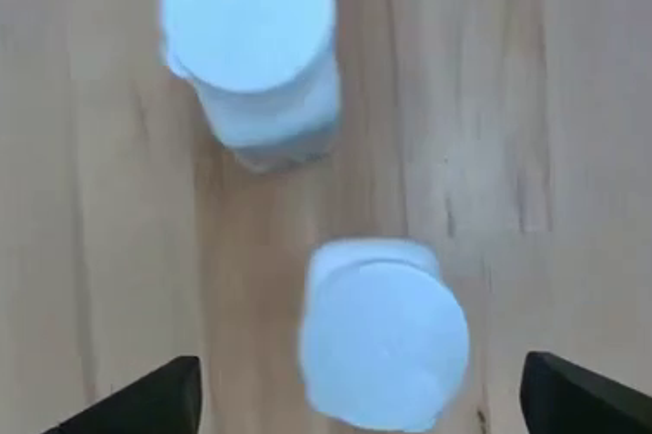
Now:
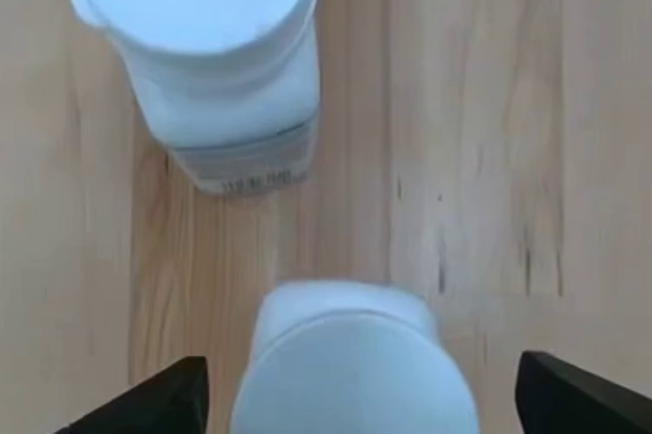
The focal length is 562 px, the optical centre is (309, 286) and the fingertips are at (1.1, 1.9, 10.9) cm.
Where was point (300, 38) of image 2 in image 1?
[323, 66]
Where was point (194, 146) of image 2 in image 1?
[249, 146]
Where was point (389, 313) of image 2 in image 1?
[406, 260]
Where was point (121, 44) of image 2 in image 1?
[199, 86]
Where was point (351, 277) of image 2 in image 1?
[376, 232]
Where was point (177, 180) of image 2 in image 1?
[227, 161]
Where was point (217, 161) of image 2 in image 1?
[265, 154]
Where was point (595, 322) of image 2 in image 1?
[580, 249]
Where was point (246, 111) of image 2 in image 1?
[287, 120]
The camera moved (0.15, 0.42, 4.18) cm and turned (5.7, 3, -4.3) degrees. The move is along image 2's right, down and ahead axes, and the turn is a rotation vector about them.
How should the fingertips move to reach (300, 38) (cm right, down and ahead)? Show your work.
In image 1: (323, 66)
Lens distortion: small
With the camera's turn undone = (323, 66) rotated by (-5.7, -3, 4.3) degrees = (307, 129)
Disparity in y = 129 - 38 = 91 px
Pixels from centre = 129 - 286 = -157 px
Depth = (focal length * move down - pixels from centre * move ahead) / disparity = (562 * 0.42 - (-157) * 4.18) / 91 = (236.04 - (-656.26)) / 91 = 892.3 / 91 = 9.8 cm
Right of the camera = (x - centre x) * depth / focal length = (300 - 309) * 9.8 / 562 = -0.2 cm
Down from the camera = (y - centre y) * depth / focal length = (38 - 286) * 9.8 / 562 = -4.3 cm
From the fingertips = (right, down, depth) - fingertips = (-0.2, -4.3, 9.8) - (1.1, 1.9, 10.9) = (-1.3, -6.2, -1.1) cm
Would closing now pinch that exact spot? no
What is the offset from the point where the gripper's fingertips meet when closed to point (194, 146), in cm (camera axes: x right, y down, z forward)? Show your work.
In image 1: (249, 146)
Lens distortion: small
With the camera's turn undone = (249, 146) rotated by (-5.7, -3, 4.3) degrees = (229, 198)
Disparity in y = 198 - 146 = 52 px
Pixels from centre = 198 - 286 = -88 px
Depth = (focal length * move down - pixels from centre * move ahead) / disparity = (562 * 0.42 - (-88) * 4.18) / 52 = (236.04 - (-367.84)) / 52 = 603.88 / 52 = 11.6 cm
Right of the camera = (x - centre x) * depth / focal length = (194 - 309) * 11.6 / 562 = -2.4 cm
Down from the camera = (y - centre y) * depth / focal length = (146 - 286) * 11.6 / 562 = -2.9 cm
From the fingertips = (right, down, depth) - fingertips = (-2.4, -2.9, 11.6) - (1.1, 1.9, 10.9) = (-3.5, -4.8, 0.7) cm
Would closing now pinch that exact spot? no
